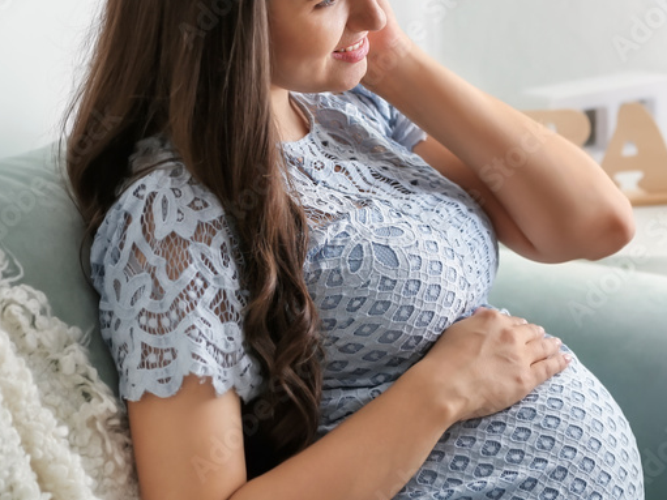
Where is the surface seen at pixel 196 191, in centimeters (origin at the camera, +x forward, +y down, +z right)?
(93, -5, -13)

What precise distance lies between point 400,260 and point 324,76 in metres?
0.20

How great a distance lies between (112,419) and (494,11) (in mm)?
1486

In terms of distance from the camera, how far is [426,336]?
1.01 meters

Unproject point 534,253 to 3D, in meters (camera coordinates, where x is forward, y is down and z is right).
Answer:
(1.25, 0.00, 0.25)

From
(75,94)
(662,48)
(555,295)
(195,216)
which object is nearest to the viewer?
(195,216)

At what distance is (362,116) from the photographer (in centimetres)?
119

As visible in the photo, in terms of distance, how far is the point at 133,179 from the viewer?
97cm

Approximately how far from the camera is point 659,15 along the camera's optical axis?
6.69 feet

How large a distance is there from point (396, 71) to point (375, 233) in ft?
0.90

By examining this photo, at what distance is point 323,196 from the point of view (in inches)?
40.6

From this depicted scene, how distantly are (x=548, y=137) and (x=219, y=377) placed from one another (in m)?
0.55

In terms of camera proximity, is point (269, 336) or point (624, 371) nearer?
point (269, 336)

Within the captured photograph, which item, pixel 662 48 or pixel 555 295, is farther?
pixel 662 48

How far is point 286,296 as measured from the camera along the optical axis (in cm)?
94

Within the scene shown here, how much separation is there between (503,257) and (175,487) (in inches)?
29.4

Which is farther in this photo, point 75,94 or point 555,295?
point 555,295

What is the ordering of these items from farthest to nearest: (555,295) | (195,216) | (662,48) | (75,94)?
(662,48), (555,295), (75,94), (195,216)

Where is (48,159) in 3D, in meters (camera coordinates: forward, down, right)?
(1.09, -0.10, -0.31)

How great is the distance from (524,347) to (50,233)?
0.47m

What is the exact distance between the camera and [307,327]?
93cm

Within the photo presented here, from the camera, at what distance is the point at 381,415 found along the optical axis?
3.04 feet

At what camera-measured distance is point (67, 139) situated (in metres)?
1.08
